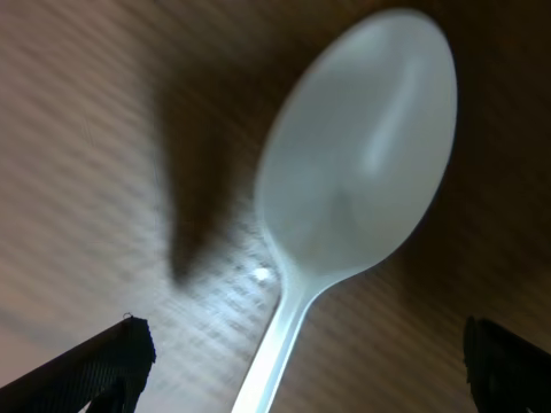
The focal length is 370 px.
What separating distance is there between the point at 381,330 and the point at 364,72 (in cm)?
7.3

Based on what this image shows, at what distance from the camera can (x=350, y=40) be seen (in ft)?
0.24

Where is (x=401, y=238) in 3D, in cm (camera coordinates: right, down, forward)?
(3.1, 0.8, 9.0)

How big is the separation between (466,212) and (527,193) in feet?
0.05

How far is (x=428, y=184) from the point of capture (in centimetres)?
8.4

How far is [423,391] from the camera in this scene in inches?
4.53

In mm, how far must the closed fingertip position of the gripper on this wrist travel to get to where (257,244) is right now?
26

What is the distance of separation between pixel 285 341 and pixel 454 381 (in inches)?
2.15

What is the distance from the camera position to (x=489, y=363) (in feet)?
0.26

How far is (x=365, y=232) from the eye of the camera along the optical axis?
3.62 inches

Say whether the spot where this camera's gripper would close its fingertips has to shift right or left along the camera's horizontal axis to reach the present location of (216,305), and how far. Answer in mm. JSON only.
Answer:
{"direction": "left", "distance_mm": 23}

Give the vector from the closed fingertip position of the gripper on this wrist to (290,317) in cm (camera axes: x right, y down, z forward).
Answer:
(-0.2, -0.2, 1.3)

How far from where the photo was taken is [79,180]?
9.9cm

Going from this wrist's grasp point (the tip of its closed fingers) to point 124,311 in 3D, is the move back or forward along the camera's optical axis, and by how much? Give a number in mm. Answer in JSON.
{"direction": "forward", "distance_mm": 20}

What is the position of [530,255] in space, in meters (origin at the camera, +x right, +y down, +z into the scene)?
(0.067, 0.013, 0.092)

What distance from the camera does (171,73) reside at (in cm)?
8.5

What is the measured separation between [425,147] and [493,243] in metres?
0.04

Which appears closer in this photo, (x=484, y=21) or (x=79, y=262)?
(x=484, y=21)

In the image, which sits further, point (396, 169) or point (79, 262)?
point (79, 262)

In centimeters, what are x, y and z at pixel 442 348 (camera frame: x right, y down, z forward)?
(5.0, 4.2, 10.7)

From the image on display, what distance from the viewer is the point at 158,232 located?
0.10 metres

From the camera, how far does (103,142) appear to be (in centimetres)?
9.4

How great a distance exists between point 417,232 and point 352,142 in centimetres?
3.1

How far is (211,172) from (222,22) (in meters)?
0.03

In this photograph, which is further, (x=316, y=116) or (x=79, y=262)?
(x=79, y=262)
